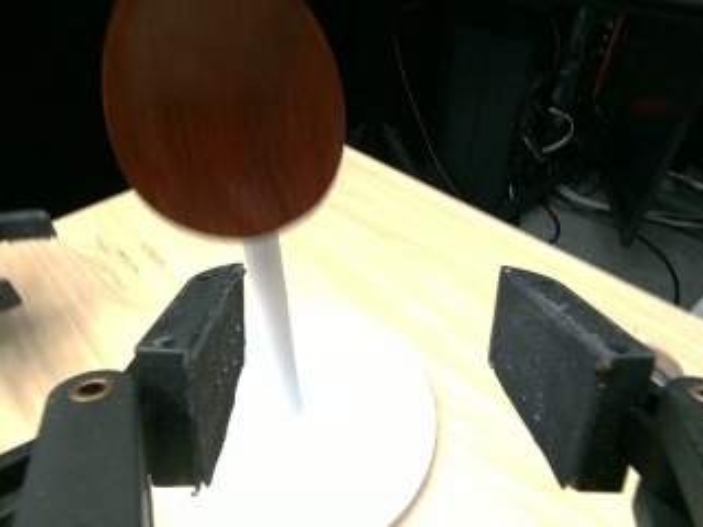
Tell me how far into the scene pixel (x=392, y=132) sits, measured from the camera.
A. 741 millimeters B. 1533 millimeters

B. 1533 millimeters

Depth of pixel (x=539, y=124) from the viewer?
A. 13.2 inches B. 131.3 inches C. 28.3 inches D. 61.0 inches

D. 61.0 inches

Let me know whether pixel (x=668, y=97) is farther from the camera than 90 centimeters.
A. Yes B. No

A. Yes

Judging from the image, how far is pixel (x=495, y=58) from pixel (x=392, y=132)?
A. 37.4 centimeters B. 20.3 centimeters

A. 37.4 centimeters

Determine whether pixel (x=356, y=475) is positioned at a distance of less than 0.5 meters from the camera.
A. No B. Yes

B. Yes

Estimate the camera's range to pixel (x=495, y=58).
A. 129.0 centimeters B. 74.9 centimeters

A. 129.0 centimeters

